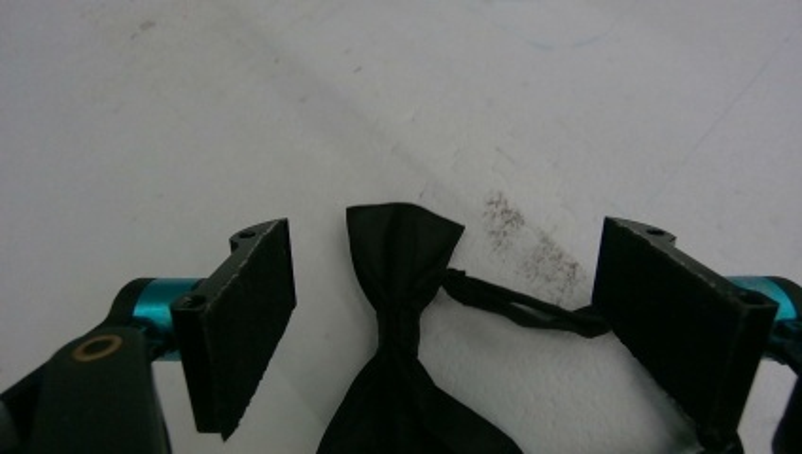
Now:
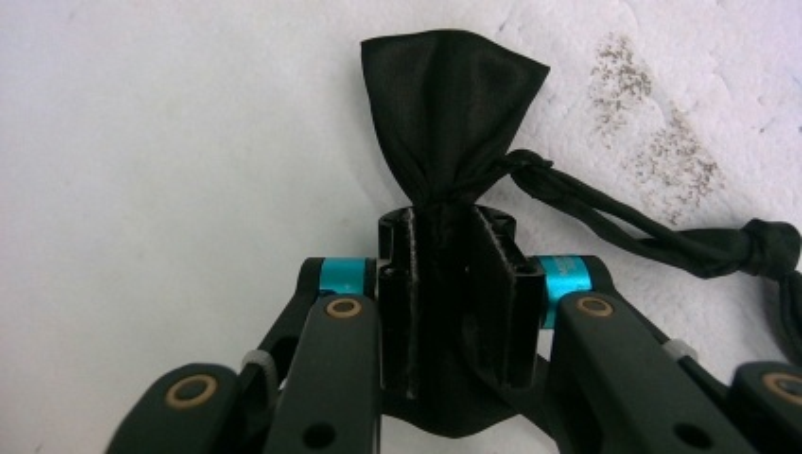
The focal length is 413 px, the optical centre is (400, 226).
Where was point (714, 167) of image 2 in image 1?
[576, 265]
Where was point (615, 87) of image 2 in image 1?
[500, 222]
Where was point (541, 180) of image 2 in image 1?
[461, 288]
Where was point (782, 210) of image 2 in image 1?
hidden
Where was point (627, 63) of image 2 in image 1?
[505, 207]
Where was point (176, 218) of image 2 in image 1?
hidden
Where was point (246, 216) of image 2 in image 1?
hidden
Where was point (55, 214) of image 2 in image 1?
hidden
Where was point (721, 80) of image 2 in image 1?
[567, 210]
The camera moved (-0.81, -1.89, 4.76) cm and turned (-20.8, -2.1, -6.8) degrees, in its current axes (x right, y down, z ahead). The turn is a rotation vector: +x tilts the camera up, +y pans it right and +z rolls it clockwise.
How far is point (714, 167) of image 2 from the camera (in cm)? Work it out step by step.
In image 1: (576, 265)
Lens distortion: small
Corrected for the turn = (576, 265) rotated by (20.8, 2.1, 6.8) degrees = (602, 135)
Disparity in x = 602 - 714 = -112 px
Pixels from centre = 602 - 400 = 202 px
Depth = (focal length · move right - pixels from centre · move ahead) / disparity = (413 · (-0.81) - 202 · 4.76) / (-112) = (-334.53 - 961.52) / (-112) = -1296.05 / (-112) = 11.6 cm
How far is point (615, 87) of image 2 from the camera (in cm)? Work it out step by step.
In image 1: (500, 222)
Lens distortion: small
Corrected for the turn = (500, 222) rotated by (20.8, 2.1, 6.8) degrees = (533, 78)
Disparity in x = 533 - 615 = -82 px
Pixels from centre = 533 - 400 = 133 px
Depth = (focal length · move right - pixels from centre · move ahead) / disparity = (413 · (-0.81) - 133 · 4.76) / (-82) = (-334.53 - 633.08) / (-82) = -967.61 / (-82) = 11.8 cm
